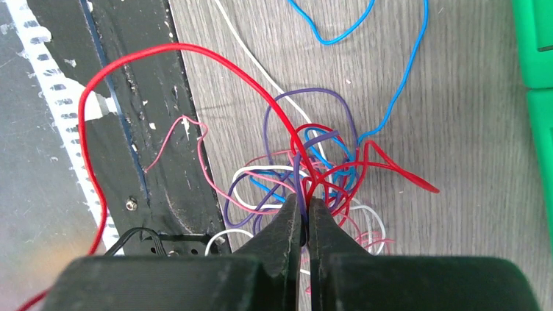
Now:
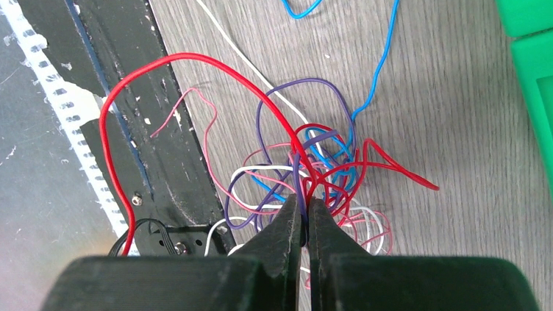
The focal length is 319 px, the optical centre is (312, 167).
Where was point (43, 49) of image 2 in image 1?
[46, 42]
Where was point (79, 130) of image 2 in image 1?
[75, 128]
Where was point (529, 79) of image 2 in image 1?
[543, 126]
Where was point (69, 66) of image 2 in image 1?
[73, 63]
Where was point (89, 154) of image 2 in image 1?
[82, 154]
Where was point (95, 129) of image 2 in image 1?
[93, 129]
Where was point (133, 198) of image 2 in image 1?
[127, 203]
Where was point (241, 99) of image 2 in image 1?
[256, 114]
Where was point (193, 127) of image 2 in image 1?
[201, 136]
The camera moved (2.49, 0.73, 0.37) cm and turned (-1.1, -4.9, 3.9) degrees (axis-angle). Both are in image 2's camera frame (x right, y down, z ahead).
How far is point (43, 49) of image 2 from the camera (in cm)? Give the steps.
In image 1: (46, 42)
Lens distortion: small
Corrected for the turn = (46, 42) rotated by (1.1, 4.9, -3.9) degrees = (80, 60)
Disparity in x = 80 − 43 = 37 px
Pixels from centre = 80 − 312 = -232 px
Depth = (focal length × move right − pixels from centre × move ahead) / disparity = (319 × 2.49 − (-232) × 0.37) / 37 = (794.31 − (-85.84)) / 37 = 880.15 / 37 = 23.8 cm
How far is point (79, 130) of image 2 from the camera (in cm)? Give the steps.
In image 1: (75, 128)
Lens distortion: small
Corrected for the turn = (75, 128) rotated by (1.1, 4.9, -3.9) degrees = (112, 139)
Disparity in x = 112 − 79 = 33 px
Pixels from centre = 112 − 312 = -200 px
Depth = (focal length × move right − pixels from centre × move ahead) / disparity = (319 × 2.49 − (-200) × 0.37) / 33 = (794.31 − (-74)) / 33 = 868.31 / 33 = 26.3 cm
